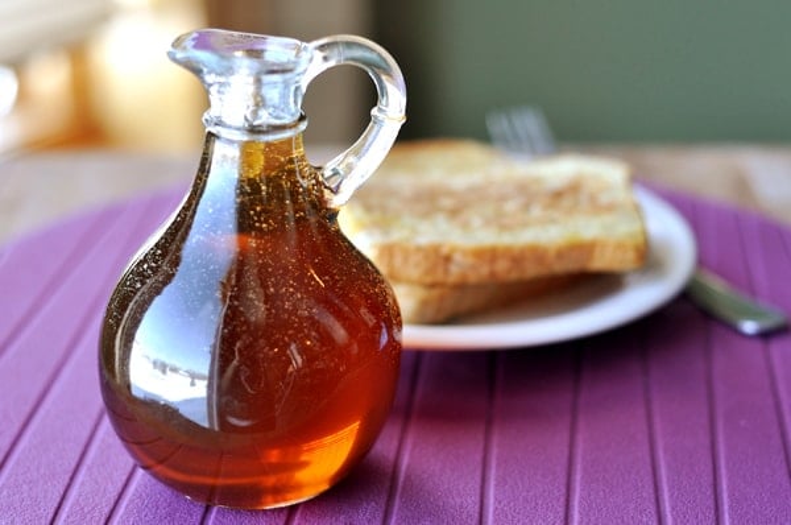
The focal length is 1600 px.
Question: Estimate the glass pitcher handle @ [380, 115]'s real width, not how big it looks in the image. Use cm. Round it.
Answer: Probably around 3 centimeters.

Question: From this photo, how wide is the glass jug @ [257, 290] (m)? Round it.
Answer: 0.09 meters or so.

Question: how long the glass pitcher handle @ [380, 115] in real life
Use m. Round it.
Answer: Roughly 0.05 meters.

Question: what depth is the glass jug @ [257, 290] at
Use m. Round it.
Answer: 0.49 meters or so.

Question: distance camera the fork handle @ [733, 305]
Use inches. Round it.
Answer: 26 inches.

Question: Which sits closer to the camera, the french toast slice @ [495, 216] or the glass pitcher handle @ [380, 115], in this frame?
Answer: The glass pitcher handle is closer.

